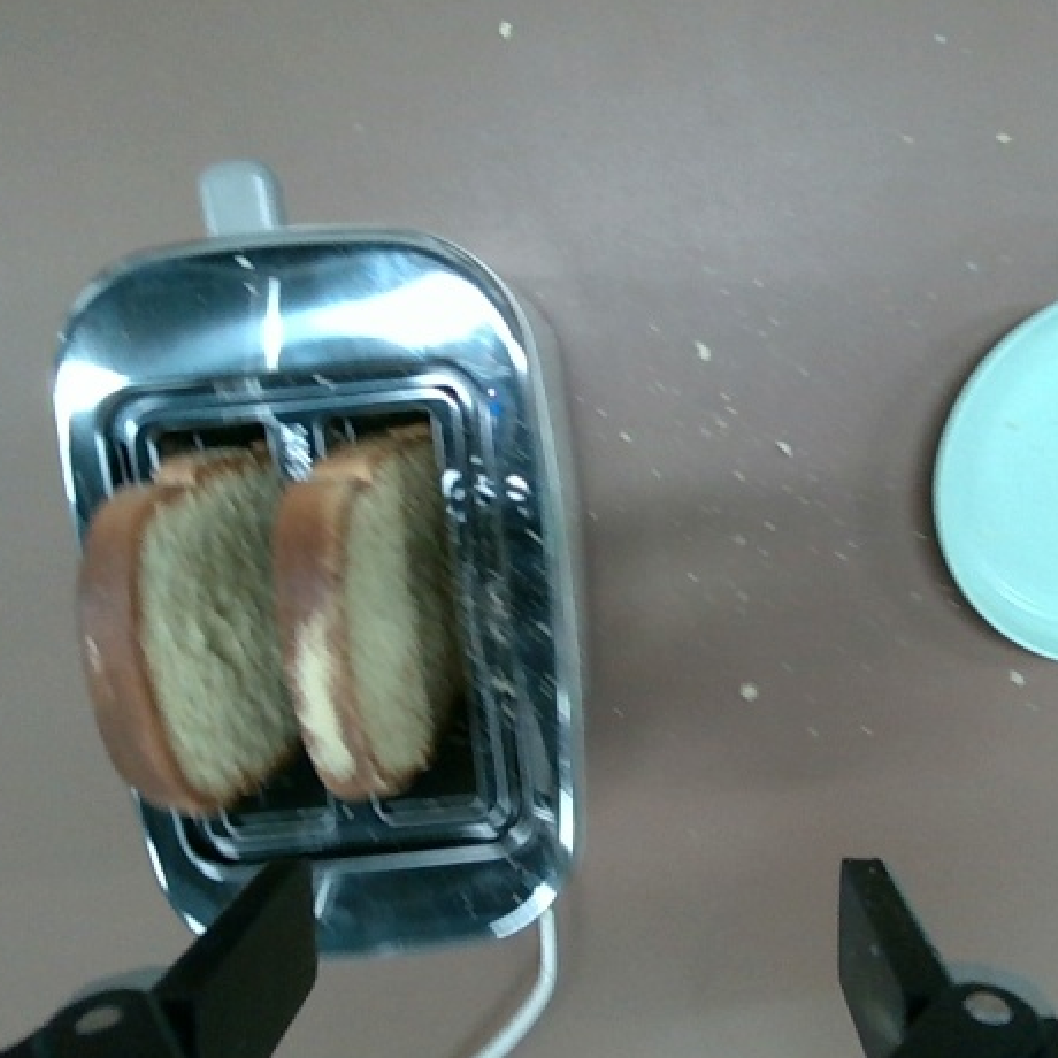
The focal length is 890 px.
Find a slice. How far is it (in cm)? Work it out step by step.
Location: (364, 576)
Edge pixels: (346, 450), (393, 794)
Span in the image = √((393 - 346)² + (794 - 450)²) = 347 px
Actual span ≈ 10.3 cm
Distance = focal length · actual span / span in the image = 890 · 10.3 / 347 = 26.4 cm
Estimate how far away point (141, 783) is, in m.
0.251
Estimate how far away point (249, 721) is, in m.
0.284
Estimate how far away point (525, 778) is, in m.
0.303
